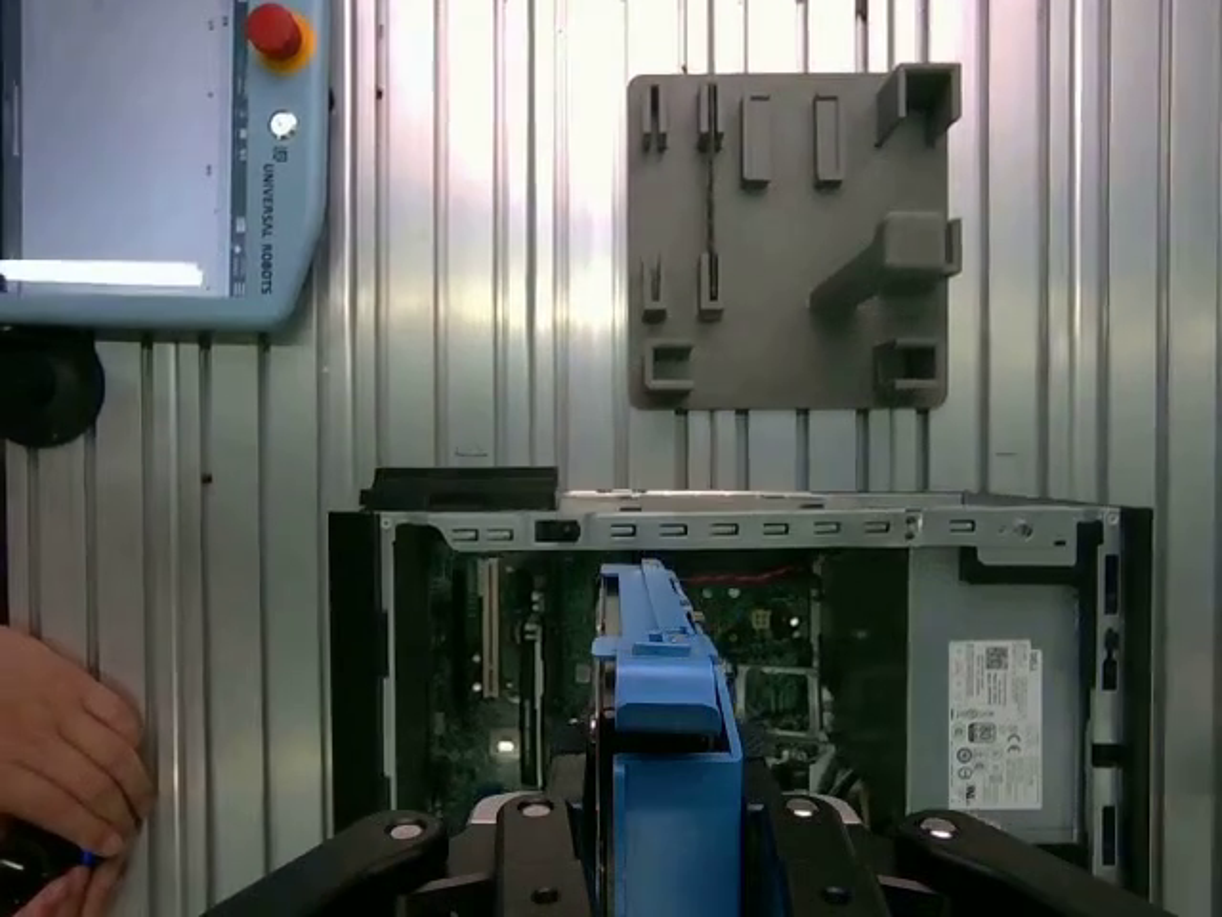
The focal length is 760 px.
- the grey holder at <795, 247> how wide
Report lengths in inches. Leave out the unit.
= 8.0
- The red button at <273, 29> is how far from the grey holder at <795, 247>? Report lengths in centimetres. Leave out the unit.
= 34.3
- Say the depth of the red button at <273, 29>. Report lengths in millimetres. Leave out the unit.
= 442
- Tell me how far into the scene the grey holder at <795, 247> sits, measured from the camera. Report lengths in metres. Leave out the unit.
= 0.490
